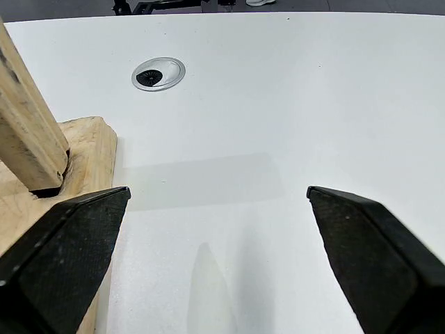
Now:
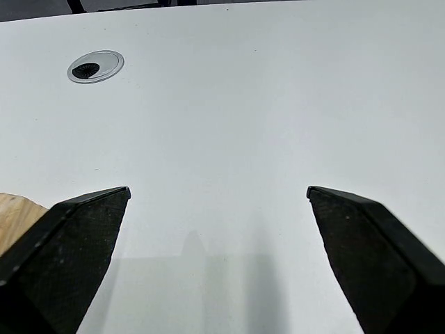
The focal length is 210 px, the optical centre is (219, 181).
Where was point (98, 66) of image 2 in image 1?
[161, 74]
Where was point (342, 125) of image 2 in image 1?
[417, 159]
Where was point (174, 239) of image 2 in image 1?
[239, 263]
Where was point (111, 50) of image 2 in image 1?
[173, 57]
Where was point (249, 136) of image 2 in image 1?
[315, 161]
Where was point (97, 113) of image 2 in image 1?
[162, 123]
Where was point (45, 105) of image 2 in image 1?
[112, 110]
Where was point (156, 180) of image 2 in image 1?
[220, 199]
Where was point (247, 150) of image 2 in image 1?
[313, 177]
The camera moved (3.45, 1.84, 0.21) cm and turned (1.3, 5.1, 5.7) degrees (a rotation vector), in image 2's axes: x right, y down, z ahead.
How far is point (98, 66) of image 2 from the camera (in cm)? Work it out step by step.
In image 1: (161, 74)
Lens distortion: small
Without the rotation = (161, 74) rotated by (-1.3, -5.1, -5.7) degrees = (131, 84)
Shift in x = 131 - 98 = 33 px
Pixels from centre = 131 - 219 = -88 px
Depth = (focal length * move right - pixels from centre * move ahead) / shift = (210 * 3.45 - (-88) * 0.21) / 33 = (724.5 - (-18.48)) / 33 = 742.98 / 33 = 22.5 cm
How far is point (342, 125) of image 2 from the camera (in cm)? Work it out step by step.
In image 1: (417, 159)
Lens distortion: small
Without the rotation = (417, 159) rotated by (-1.3, -5.1, -5.7) degrees = (381, 148)
Shift in x = 381 - 342 = 39 px
Pixels from centre = 381 - 219 = 162 px
Depth = (focal length * move right - pixels from centre * move ahead) / shift = (210 * 3.45 - 162 * 0.21) / 39 = (724.5 - 34.02) / 39 = 690.48 / 39 = 17.7 cm
